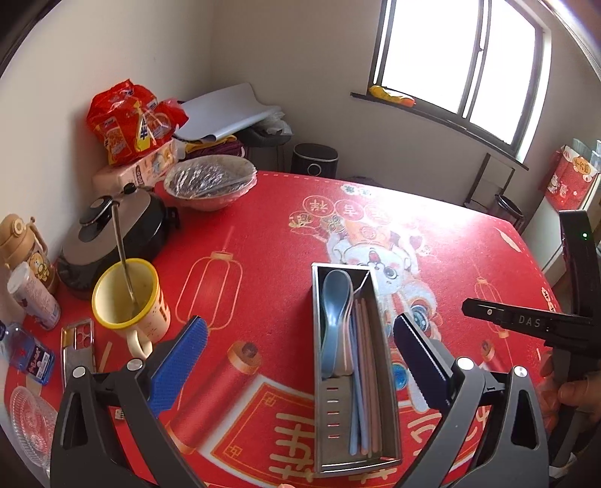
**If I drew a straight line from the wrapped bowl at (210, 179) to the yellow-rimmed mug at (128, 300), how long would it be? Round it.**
28 cm or so.

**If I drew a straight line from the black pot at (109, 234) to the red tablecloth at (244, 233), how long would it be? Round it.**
26 cm or so.

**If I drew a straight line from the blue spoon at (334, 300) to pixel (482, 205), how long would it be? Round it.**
175 cm or so.

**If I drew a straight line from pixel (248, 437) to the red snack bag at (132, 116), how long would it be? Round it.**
64 cm or so.

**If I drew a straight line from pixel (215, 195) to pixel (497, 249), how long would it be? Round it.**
76 cm or so.

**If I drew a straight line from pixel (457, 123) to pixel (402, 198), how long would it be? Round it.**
110 cm or so.

